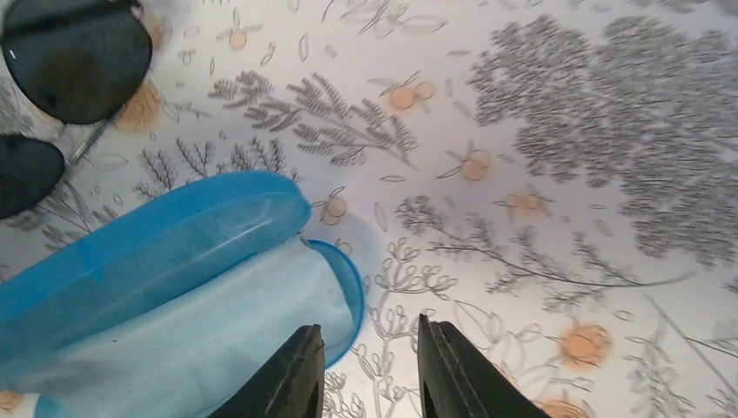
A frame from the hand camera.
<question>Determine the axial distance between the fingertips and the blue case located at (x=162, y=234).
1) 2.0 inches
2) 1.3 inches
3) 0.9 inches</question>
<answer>3)</answer>
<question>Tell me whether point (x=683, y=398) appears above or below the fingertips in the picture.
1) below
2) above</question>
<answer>1)</answer>
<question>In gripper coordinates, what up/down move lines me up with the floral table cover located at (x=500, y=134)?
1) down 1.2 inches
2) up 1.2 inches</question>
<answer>2)</answer>
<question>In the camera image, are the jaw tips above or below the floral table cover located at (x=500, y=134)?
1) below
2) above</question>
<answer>1)</answer>
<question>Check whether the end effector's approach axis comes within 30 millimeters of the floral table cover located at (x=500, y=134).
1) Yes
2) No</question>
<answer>2)</answer>
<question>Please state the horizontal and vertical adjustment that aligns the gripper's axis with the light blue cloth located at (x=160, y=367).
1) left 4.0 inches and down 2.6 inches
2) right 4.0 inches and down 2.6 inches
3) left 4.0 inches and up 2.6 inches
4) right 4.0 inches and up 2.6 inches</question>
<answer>1)</answer>
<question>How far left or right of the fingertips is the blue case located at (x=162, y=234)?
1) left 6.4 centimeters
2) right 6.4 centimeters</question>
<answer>1)</answer>
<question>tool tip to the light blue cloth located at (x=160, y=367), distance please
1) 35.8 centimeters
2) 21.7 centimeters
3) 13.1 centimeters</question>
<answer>3)</answer>
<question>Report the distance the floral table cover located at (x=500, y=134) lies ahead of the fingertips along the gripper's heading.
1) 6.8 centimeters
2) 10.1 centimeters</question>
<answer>2)</answer>
